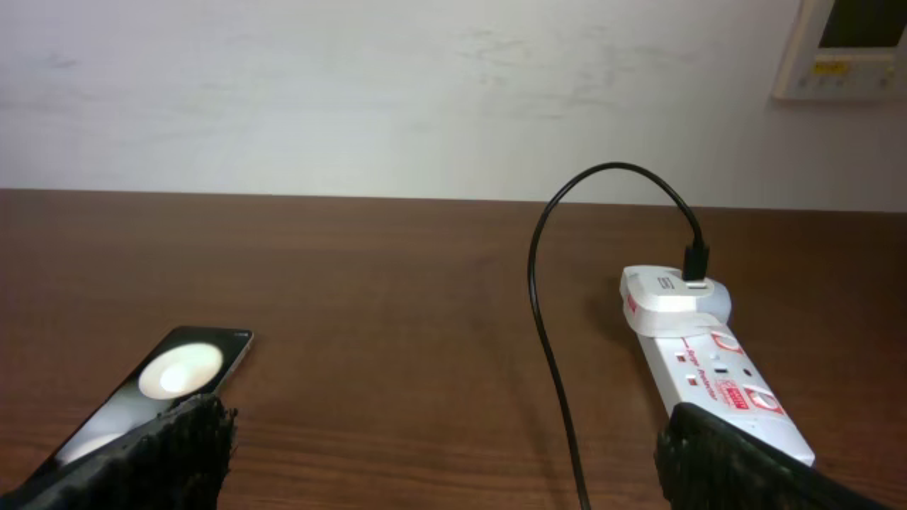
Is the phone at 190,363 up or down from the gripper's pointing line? down
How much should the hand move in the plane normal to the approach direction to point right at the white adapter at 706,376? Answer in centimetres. 17.0 to the right; 13.0 down
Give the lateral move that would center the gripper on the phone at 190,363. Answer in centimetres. 19.4 to the left
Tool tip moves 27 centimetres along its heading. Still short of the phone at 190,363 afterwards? Nope
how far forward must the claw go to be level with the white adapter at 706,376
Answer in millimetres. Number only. 173
